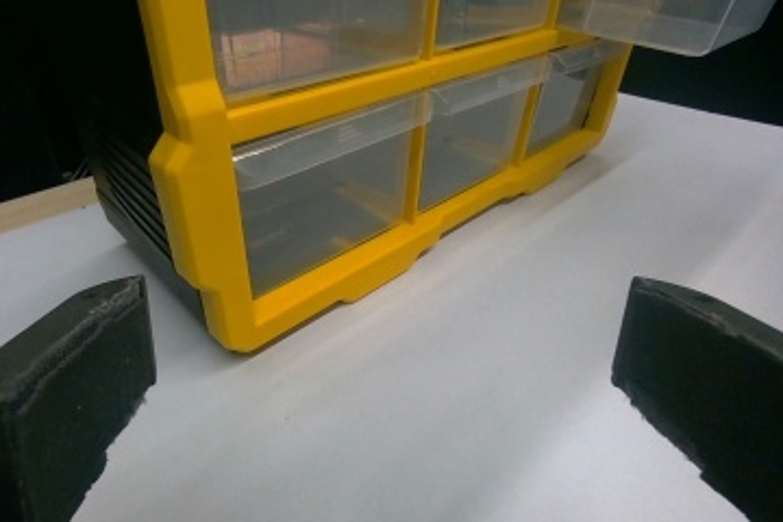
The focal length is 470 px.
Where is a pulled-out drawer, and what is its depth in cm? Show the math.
Position in the image: (664, 22)
Opposite edges: (568, 28), (760, 28)
Apparent span = 760 - 568 = 192 px
Actual span: about 11.5 cm
Depth = focal length * actual span / apparent span = 470 * 11.5 / 192 = 28.2 cm
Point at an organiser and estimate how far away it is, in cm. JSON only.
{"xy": [316, 196], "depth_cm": 23.3}
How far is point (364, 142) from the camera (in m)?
0.219
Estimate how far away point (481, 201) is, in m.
0.329
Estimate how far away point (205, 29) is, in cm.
15.2
